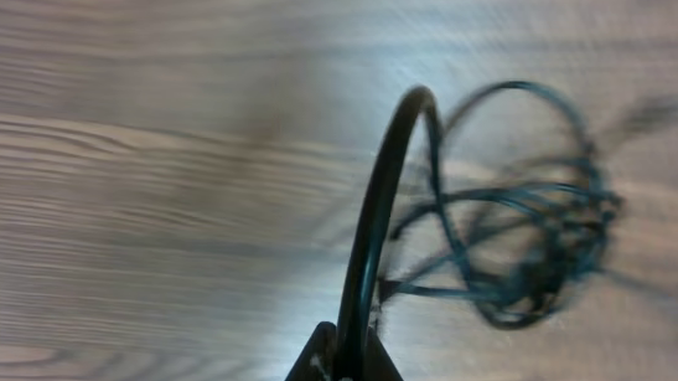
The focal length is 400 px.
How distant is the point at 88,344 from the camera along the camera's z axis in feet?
0.958

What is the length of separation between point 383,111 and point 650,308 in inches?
10.27

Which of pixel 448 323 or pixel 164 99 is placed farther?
pixel 448 323

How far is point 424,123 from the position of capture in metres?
0.269

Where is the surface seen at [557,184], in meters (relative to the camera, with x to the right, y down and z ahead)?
(0.155, -0.004, 0.279)

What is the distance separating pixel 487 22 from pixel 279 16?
5.21 inches

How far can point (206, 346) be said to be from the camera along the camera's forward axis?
295 millimetres

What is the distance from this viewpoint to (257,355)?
0.979ft

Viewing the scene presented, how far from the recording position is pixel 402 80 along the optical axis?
0.263 meters

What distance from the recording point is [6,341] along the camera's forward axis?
0.950 ft

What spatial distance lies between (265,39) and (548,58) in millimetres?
184

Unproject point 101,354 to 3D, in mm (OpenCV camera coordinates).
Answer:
(-174, 120, 294)

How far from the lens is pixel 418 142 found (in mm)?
270

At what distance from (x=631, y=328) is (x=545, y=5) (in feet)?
0.829

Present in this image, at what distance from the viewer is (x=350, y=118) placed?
267 millimetres

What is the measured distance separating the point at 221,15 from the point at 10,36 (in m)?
0.127

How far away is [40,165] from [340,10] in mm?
217

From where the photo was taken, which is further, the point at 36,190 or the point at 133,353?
the point at 133,353

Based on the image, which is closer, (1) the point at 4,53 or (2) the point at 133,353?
(1) the point at 4,53

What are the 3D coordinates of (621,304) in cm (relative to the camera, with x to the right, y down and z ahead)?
(22.0, 8.9, 30.0)

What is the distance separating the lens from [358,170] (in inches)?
10.76
